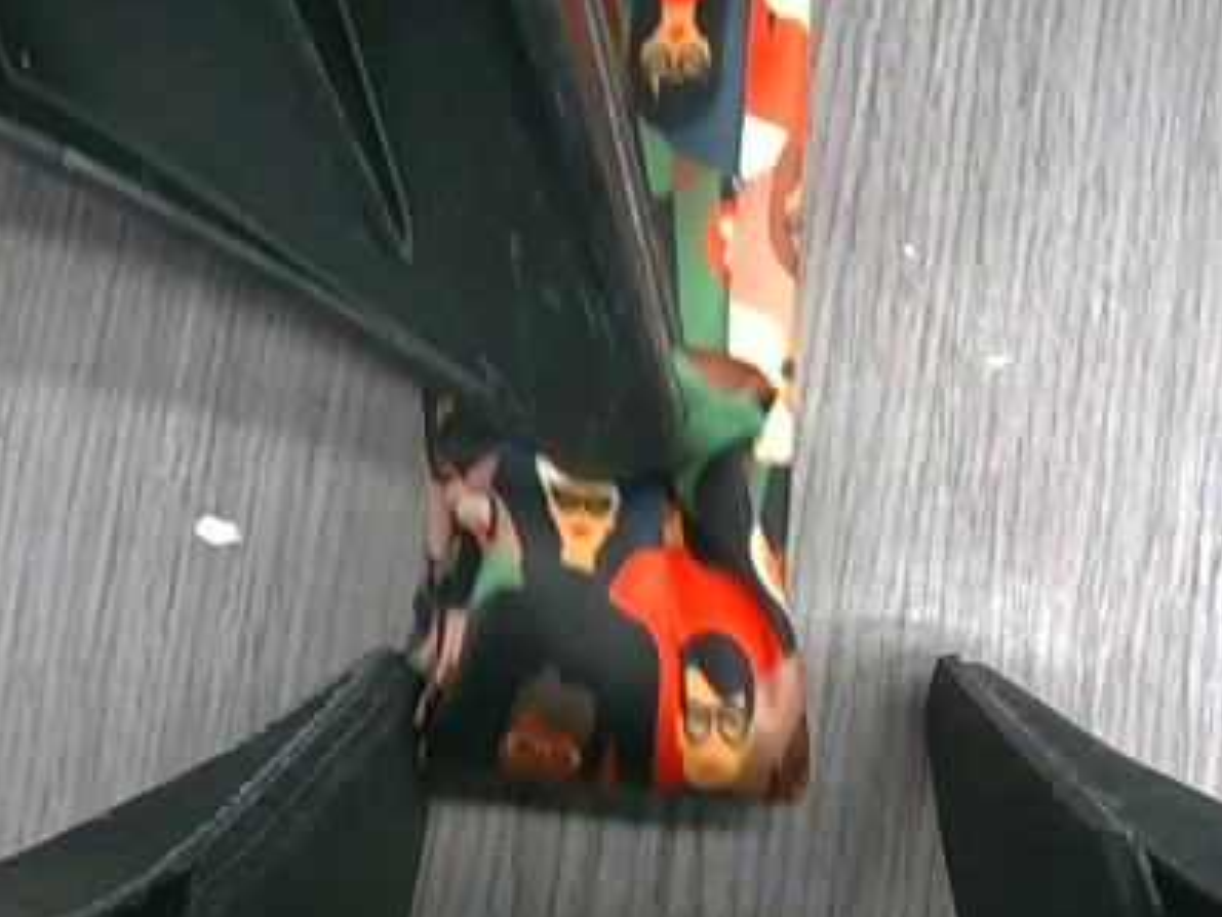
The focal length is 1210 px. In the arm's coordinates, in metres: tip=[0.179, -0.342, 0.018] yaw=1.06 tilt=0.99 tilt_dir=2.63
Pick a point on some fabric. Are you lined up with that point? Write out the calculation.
Fabric: at (601, 626)
Going straight down, the gripper lands at: (683, 690)
Offset right in the image ≈ -0.009 m
Offset up in the image ≈ 0.008 m
Image right, in the arm's axes = (cos(yaw), sin(yaw)) = (cos(1.06), sin(1.06)) = (0.489, 0.872)
Image up, in the arm's axes = (-sin(yaw), cos(yaw)) = (-0.872, 0.489)
Move = offset right * image right + offset up * image up = -0.009 * (0.489, 0.872) + 0.008 * (-0.872, 0.489) = (-0.011, -0.004) m
Goal = tip + move = (0.179, -0.342) + (-0.011, -0.004) = (0.168, -0.346) m
Length of the move = sqrt((-0.011)^2 + (-0.004)^2) = 0.012 m
Lined up (within 0.02 m)? 0.012 < 0.02, so yes
